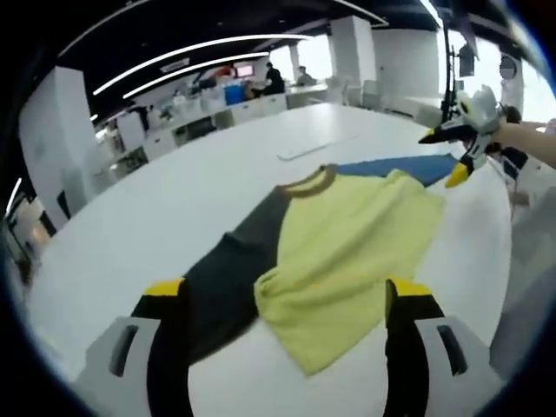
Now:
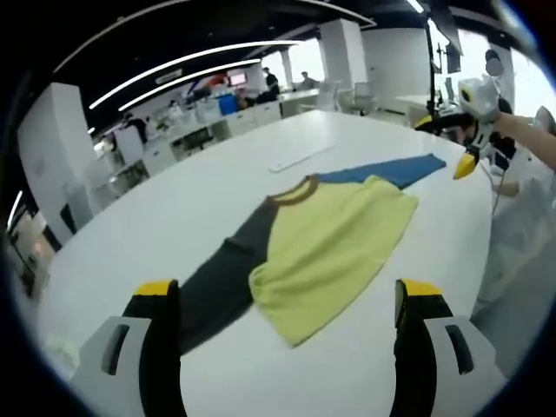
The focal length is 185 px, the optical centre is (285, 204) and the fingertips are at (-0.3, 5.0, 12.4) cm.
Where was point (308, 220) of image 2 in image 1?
[326, 215]
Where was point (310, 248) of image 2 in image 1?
[332, 249]
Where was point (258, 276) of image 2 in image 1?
[266, 284]
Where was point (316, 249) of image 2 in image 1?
[339, 251]
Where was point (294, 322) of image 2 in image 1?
[310, 345]
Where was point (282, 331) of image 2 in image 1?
[295, 356]
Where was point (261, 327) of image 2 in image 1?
[270, 348]
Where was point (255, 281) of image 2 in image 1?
[263, 290]
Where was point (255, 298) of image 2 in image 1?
[262, 312]
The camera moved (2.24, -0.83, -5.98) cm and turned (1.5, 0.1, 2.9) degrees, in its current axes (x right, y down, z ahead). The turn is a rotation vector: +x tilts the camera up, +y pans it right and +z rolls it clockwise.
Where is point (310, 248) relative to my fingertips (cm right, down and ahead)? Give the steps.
Match in image 1: (332, 249)
Lens distortion: small
Corrected for the turn = (332, 249) rotated by (-1.5, -0.1, -2.9) degrees = (334, 252)
Shift in x = 334 - 310 = 24 px
Pixels from centre = 334 - 285 = 49 px
Depth = (focal length * move right - pixels from centre * move ahead) / shift = (185 * 2.24 - 49 * (-5.98)) / 24 = (414.4 - (-293.02)) / 24 = 707.42 / 24 = 29.5 cm
Right of the camera ~ 4.1 cm
Down from the camera ~ 7.2 cm
From the fingertips = (right, down, depth) - fingertips = (4.1, 7.2, 29.5) - (-0.3, 5.0, 12.4) = (4.4, 2.2, 17.1) cm
Between the fingers? no
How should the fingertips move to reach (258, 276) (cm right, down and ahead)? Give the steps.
Match in image 1: (266, 284)
Lens distortion: small
Corrected for the turn = (266, 284) rotated by (-1.5, -0.1, -2.9) degrees = (270, 291)
Shift in y = 291 - 276 = 15 px
Pixels from centre = 291 - 204 = 87 px
Depth = (focal length * move down - pixels from centre * move ahead) / shift = (185 * (-0.83) - 87 * (-5.98)) / 15 = (-153.55 - (-520.26)) / 15 = 366.71 / 15 = 24.4 cm
Right of the camera ~ -3.8 cm
Down from the camera ~ 10.2 cm
From the fingertips = (right, down, depth) - fingertips = (-3.8, 10.2, 24.4) - (-0.3, 5.0, 12.4) = (-3.5, 5.2, 12.0) cm
Between the fingers? no
